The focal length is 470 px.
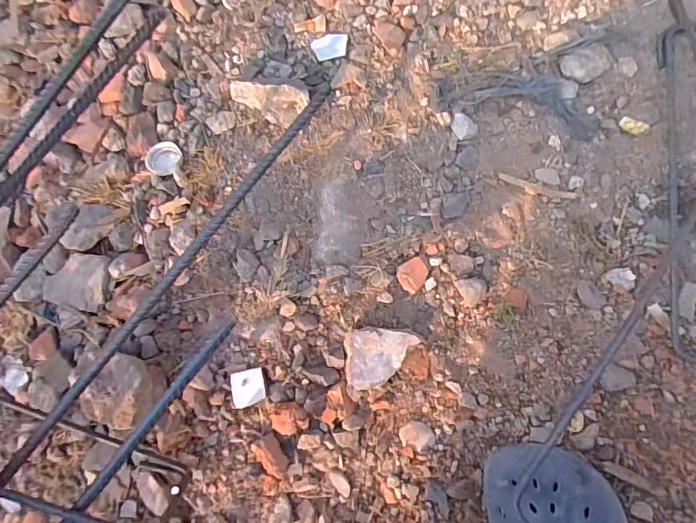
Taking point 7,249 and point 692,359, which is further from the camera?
point 7,249

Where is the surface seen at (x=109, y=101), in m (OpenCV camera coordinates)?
(-0.289, -0.194, 0.573)

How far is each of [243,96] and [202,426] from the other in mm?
361

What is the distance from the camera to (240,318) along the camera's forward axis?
1.695 ft

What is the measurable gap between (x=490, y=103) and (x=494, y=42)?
0.239 ft

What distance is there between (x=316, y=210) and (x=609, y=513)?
394mm

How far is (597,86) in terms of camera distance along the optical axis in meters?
0.516

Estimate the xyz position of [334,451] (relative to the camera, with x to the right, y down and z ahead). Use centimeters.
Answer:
(-1.4, 19.4, 48.4)

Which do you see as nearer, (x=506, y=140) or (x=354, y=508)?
(x=354, y=508)

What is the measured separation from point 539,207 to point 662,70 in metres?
0.195

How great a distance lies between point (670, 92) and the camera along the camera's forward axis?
49.7 centimetres

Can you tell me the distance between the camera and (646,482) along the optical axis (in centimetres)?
43.8

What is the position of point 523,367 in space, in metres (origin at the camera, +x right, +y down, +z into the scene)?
(0.178, 0.107, 0.479)

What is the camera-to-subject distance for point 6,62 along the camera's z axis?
57.7 centimetres

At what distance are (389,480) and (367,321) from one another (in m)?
0.160

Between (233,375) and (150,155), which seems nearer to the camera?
(233,375)

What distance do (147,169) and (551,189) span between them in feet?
1.487

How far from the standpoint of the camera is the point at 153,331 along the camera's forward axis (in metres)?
0.529

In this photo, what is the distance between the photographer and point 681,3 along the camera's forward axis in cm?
50.1

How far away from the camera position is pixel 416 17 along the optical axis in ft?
1.817

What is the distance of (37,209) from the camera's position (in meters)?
0.560
